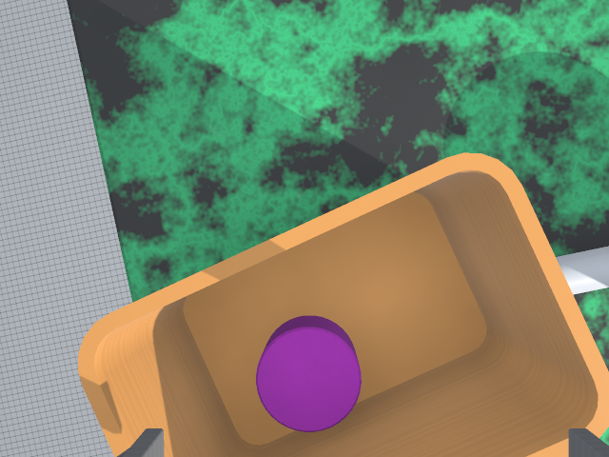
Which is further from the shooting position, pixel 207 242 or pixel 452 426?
pixel 207 242

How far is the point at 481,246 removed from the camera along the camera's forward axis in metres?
0.170

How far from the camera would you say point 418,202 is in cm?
21.4

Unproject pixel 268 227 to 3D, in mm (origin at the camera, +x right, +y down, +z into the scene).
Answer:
(-15, -1, 219)

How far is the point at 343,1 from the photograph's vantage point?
21.7 centimetres

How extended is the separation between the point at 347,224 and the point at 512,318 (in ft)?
0.244

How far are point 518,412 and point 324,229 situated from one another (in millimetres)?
82

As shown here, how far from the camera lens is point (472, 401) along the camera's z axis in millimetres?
170

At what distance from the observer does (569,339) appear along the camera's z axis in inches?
5.17

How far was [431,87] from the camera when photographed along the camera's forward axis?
0.217 meters

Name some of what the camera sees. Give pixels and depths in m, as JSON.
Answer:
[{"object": "bin", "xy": [413, 317], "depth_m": 0.214}, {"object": "cylinder", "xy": [308, 374], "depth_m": 0.190}]

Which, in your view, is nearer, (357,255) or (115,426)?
(115,426)

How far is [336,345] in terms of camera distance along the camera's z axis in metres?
0.189

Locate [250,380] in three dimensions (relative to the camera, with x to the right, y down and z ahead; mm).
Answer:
(-23, 64, 217)

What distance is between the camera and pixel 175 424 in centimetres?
16.4

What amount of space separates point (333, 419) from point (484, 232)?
8.8cm

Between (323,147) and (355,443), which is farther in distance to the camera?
(323,147)

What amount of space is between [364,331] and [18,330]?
2.645 ft
